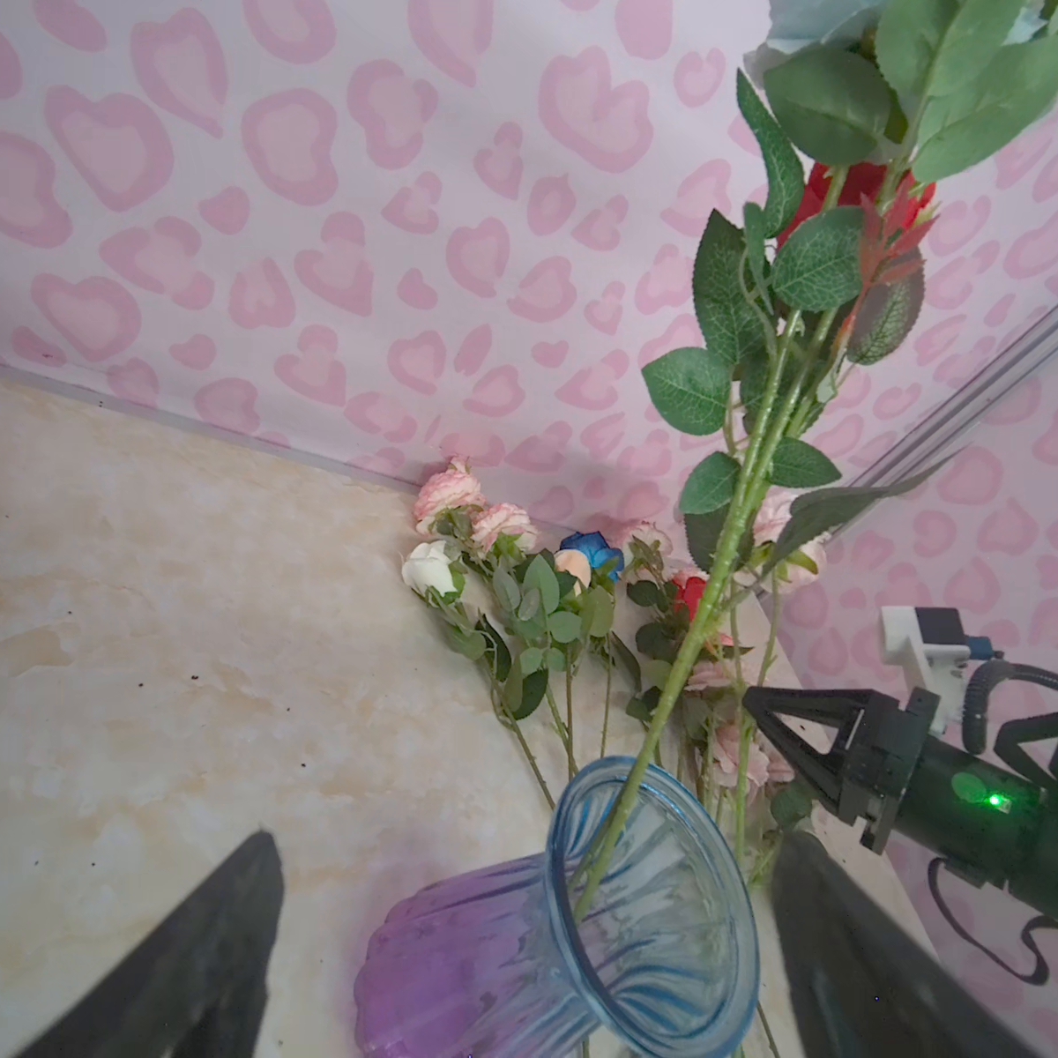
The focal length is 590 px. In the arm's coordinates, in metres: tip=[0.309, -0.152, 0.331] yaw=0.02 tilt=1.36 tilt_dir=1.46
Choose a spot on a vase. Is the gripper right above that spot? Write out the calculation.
Vase: at (482, 979)
Spot straight below the gripper: below the image
Error right in the image ≈ 0.102 m
Error up in the image ≈ 0.041 m
Image right, in the arm's axes = (cos(yaw), sin(yaw)) = (cos(0.02), sin(0.02)) = (1.000, 0.020)
Image up, in the arm's axes = (-sin(yaw), cos(yaw)) = (-0.020, 1.000)
Move = error right × image right + error up × image up = 0.102 × (1.000, 0.020) + 0.041 × (-0.020, 1.000) = (0.101, 0.043) m
Target = tip + move = (0.309, -0.152) + (0.101, 0.043) = (0.410, -0.109) m
Length of the move = √(0.101² + 0.043²) = 0.110 m
Lined up (within 0.02 m)? 0.110 ≥ 0.02, so no
